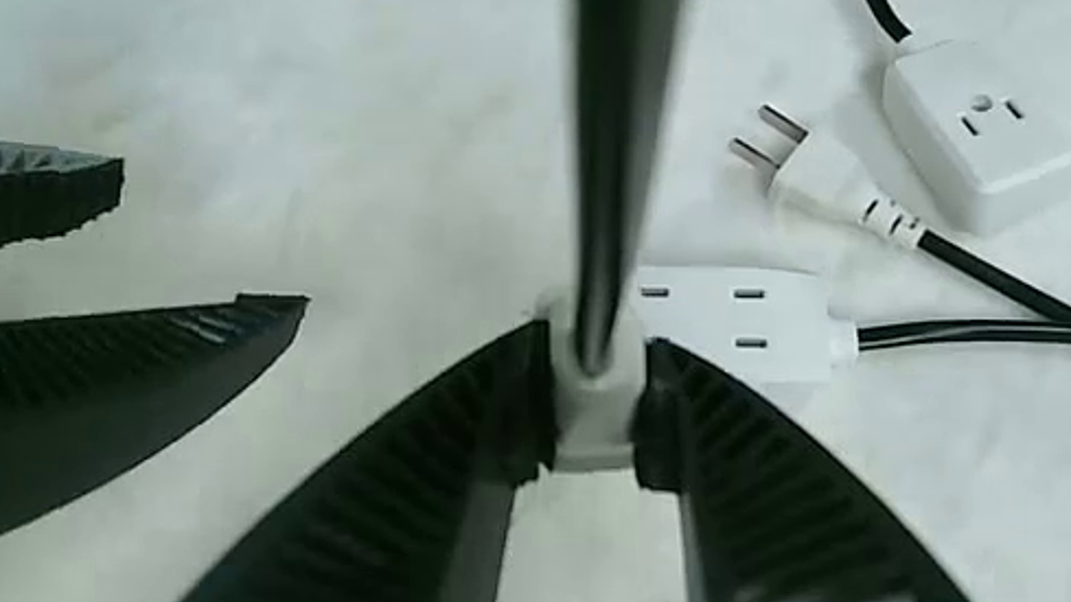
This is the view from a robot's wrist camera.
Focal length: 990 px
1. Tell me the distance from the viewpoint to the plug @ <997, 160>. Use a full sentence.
The plug @ <997, 160> is at a depth of 23.4 cm.
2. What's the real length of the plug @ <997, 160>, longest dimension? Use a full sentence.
Along its longest axis, the plug @ <997, 160> measures 4.9 cm.
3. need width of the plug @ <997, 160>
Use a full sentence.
A grasp on the plug @ <997, 160> requires a jaw opening of about 3.1 cm.
